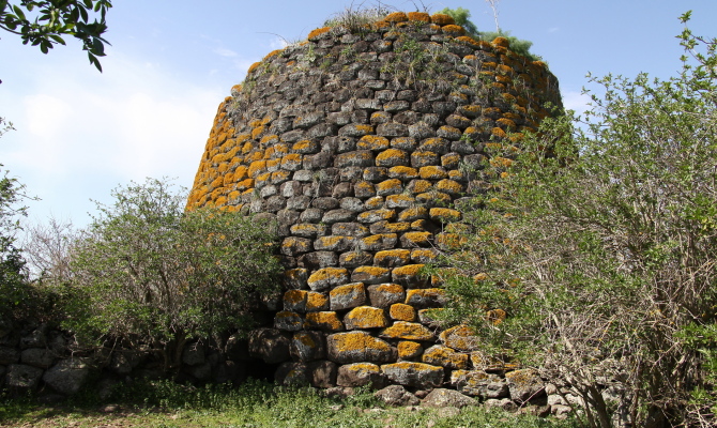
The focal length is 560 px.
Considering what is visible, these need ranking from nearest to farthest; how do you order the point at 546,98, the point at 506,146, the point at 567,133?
the point at 567,133 → the point at 506,146 → the point at 546,98

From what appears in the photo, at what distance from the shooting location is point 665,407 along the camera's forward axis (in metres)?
3.53

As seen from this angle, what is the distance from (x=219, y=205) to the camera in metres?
6.82

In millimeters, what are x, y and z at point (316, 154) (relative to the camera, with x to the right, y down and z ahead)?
(-473, -664, 6281)

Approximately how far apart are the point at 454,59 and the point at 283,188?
8.46 ft

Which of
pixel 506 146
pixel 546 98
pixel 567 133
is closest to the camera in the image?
pixel 567 133

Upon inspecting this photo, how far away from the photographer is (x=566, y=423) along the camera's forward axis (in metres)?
4.29

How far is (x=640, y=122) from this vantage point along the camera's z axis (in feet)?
12.9

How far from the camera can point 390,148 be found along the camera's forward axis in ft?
20.2

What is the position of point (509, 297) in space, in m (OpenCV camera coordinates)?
(1.14, 0.63, 4.23)

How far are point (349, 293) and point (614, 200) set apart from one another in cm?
262

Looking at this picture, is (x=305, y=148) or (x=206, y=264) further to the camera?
(x=305, y=148)

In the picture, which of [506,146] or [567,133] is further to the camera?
[506,146]

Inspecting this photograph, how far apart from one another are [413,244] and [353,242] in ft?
2.00

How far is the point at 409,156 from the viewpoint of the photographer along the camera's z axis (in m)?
6.10

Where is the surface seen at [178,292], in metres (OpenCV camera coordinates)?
(-1.74, 0.76, 5.42)

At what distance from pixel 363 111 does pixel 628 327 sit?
12.6ft

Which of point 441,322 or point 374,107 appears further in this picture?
point 374,107

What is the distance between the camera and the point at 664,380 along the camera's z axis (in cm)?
354

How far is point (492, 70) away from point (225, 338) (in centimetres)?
441

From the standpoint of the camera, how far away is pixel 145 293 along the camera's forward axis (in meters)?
5.44

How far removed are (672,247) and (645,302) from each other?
37cm

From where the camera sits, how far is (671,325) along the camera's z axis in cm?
348
